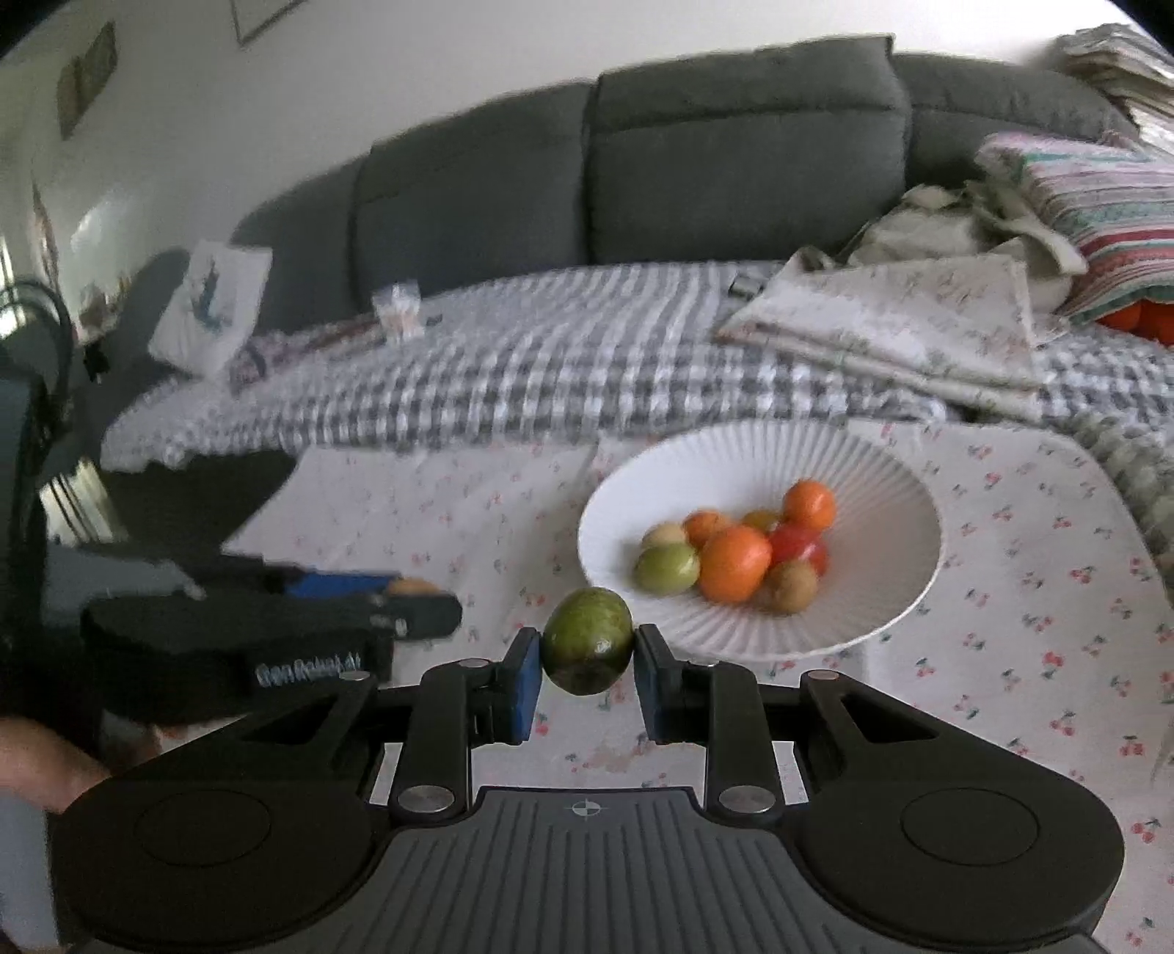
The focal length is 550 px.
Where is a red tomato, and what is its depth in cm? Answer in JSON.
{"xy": [792, 541], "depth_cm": 28.7}
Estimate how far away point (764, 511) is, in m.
0.326
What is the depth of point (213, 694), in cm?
9.7
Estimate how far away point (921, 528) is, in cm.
27.1
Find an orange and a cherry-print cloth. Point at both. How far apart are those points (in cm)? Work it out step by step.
Orange: at (735, 558), depth ≈ 27.4 cm
Cherry-print cloth: at (1041, 637), depth ≈ 21.5 cm
Offset across the image ≈ 17.5 cm
Depth offset = 27.4 - 21.5 = 5.9 cm
Straight-line distance = √(offset across the image² + depth offset²) = √(17.5² + 5.9²) = 18.5 cm
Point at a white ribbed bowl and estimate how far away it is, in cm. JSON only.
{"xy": [735, 468], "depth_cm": 37.6}
